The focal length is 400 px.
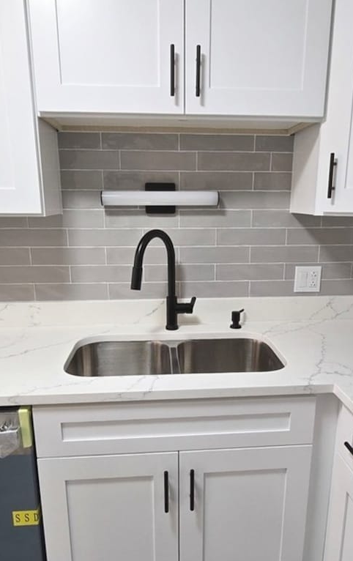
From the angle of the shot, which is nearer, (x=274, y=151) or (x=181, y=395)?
(x=181, y=395)

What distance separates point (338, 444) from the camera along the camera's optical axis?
121 centimetres

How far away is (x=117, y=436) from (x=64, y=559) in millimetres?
455

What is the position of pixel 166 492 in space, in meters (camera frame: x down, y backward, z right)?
(0.65, -1.20, -0.03)

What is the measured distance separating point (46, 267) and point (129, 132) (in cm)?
62

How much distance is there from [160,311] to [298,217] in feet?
2.28

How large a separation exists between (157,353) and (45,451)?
1.91ft

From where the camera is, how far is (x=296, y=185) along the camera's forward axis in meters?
1.61

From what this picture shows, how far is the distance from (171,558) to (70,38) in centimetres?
165

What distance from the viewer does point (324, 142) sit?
137cm

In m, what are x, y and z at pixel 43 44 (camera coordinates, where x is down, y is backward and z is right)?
(-0.70, -1.25, -0.39)

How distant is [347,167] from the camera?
1326 mm

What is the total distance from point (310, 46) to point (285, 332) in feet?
3.23

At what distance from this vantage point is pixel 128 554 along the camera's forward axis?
1.26 metres

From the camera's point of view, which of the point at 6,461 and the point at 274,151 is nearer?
the point at 6,461

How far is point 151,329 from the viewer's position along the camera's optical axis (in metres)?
1.65

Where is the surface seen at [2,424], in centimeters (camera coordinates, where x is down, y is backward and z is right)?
(41, -114, -49)

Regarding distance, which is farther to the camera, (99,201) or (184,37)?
(99,201)

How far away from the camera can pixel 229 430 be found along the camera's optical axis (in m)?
1.21

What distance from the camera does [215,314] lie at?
5.66ft

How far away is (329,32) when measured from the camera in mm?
1300
